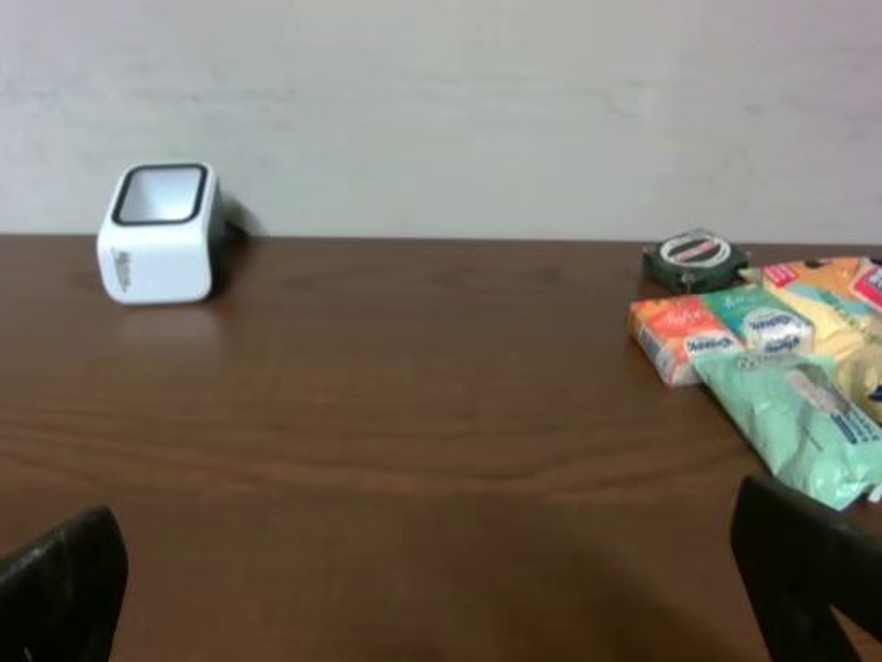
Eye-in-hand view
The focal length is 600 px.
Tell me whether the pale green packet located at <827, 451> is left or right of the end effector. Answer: right
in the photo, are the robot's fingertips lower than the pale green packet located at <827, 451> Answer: yes
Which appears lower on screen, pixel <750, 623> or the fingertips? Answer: pixel <750, 623>
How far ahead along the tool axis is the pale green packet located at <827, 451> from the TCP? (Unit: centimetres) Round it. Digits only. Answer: 18
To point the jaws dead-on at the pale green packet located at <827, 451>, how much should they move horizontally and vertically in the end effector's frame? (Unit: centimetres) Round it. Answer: right by 21, then down by 11
